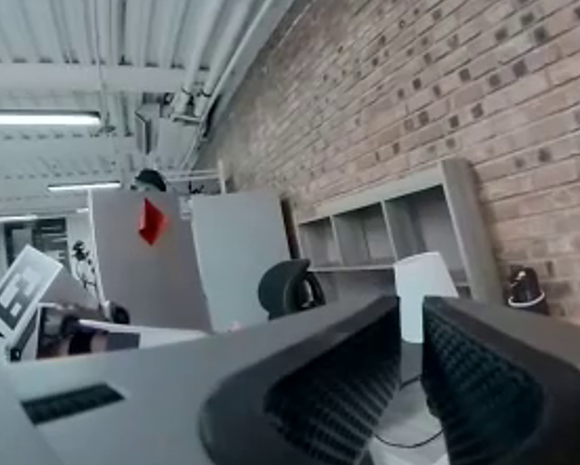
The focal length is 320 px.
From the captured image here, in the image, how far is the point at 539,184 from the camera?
2.015ft

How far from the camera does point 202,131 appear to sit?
362.5 centimetres

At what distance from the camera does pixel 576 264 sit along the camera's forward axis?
572 millimetres

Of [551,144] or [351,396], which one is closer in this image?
[351,396]

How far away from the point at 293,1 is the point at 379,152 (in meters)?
1.196

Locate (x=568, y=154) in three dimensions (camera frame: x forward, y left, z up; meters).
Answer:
(0.526, -0.623, 0.148)

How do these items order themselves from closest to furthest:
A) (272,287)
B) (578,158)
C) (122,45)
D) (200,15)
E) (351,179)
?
(578,158), (272,287), (351,179), (200,15), (122,45)

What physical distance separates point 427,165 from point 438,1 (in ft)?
1.795

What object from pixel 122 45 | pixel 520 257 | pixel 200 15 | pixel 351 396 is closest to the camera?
pixel 351 396

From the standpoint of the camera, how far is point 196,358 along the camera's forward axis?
0.087 meters

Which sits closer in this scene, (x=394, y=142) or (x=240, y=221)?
(x=394, y=142)

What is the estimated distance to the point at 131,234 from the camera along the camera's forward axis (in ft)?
4.922

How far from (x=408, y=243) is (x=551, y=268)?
0.440 metres

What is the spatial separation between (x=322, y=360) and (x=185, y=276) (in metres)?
1.667

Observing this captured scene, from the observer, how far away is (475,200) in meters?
0.776

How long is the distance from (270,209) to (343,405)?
5.968ft

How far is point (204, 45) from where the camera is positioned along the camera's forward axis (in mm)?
1965

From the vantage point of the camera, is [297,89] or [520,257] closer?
[520,257]

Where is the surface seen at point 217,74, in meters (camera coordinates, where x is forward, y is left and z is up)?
(2.347, 0.616, 1.157)

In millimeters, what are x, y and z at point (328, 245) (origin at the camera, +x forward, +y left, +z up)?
(1481, -171, -60)

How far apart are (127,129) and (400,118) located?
391.8 centimetres

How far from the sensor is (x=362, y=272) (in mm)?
1348

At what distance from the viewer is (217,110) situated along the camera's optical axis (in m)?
3.441
